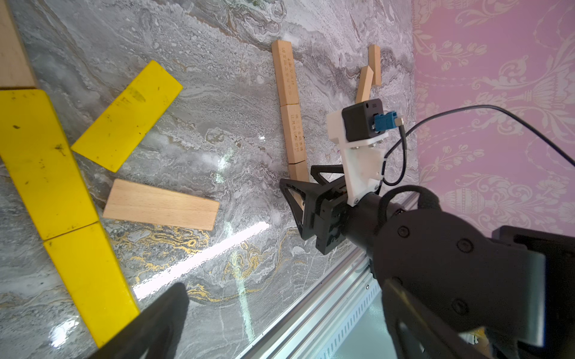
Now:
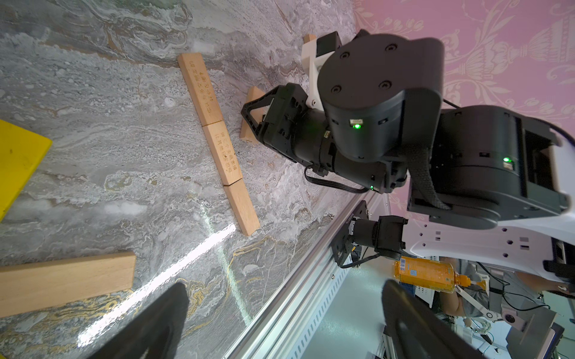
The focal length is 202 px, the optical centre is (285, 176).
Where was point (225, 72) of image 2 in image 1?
[304, 64]
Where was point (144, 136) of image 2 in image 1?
[238, 103]
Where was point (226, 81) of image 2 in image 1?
[303, 72]
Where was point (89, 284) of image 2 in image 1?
[184, 215]
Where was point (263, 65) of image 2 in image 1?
[333, 65]
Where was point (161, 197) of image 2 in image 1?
[241, 159]
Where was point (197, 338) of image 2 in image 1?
[247, 301]
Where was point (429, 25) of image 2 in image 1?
[493, 50]
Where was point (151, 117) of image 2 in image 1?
[246, 88]
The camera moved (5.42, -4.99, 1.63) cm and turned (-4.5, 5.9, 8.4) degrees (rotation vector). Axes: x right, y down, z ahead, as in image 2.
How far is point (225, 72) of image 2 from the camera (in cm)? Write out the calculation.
Match in image 1: (304, 64)
Lens distortion: small, but non-square pixels can throw off triangulation
Depth ≈ 27.5 cm
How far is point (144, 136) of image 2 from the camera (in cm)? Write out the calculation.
Match in image 1: (238, 103)
Lens distortion: small
With the camera's turn undone = (238, 103) rotated by (4.5, -5.9, -8.4) degrees = (201, 92)
Parallax in x = 201 − 144 = 57 px
Pixels from centre = 201 − 285 = -84 px
Depth = (focal length × move right − pixels from centre × move ahead) / parallax = (202 × 5.42 − (-84) × 1.63) / 57 = (1094.84 − (-136.92)) / 57 = 1231.76 / 57 = 21.6 cm
